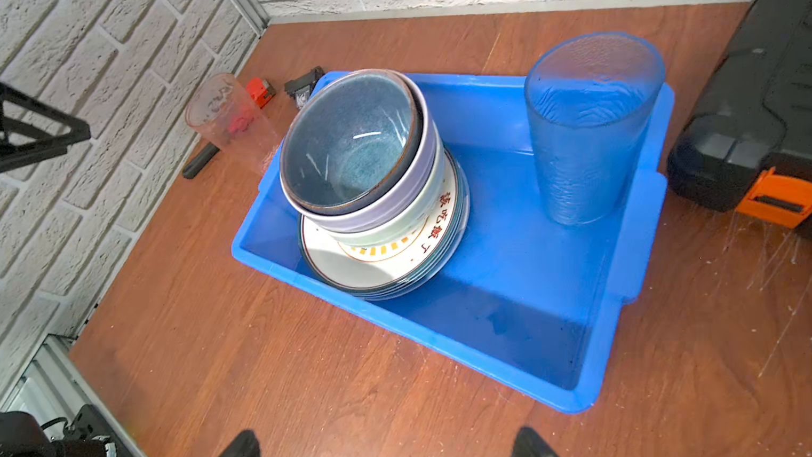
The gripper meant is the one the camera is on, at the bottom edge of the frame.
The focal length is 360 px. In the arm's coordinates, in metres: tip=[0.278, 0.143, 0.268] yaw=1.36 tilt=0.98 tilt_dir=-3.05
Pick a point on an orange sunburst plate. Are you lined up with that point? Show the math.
Orange sunburst plate: pixel (337, 259)
Spot straight below the gripper: (505, 430)
Error right in the picture ≈ -0.158 m
Error up in the picture ≈ 0.168 m
Picture right, in the arm's axes = (cos(yaw), sin(yaw)) = (cos(1.36), sin(1.36)) = (0.209, 0.978)
Picture up, in the arm's axes = (-sin(yaw), cos(yaw)) = (-0.978, 0.209)
Move = error right × picture right + error up × picture up = -0.158 × (0.209, 0.978) + 0.168 × (-0.978, 0.209) = (-0.197, -0.119) m
Goal = tip + move = (0.278, 0.143) + (-0.197, -0.119) = (0.081, 0.024) m
Distance to move = √((-0.197)² + (-0.119)²) = 0.230 m
Lined up (within 0.02 m)? 0.230 ≥ 0.02, so no
